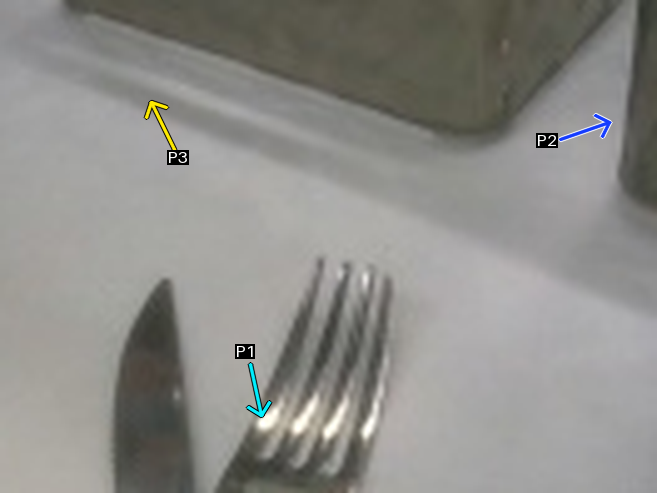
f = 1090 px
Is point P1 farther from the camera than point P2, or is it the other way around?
Farther: point P2
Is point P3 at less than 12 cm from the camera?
no
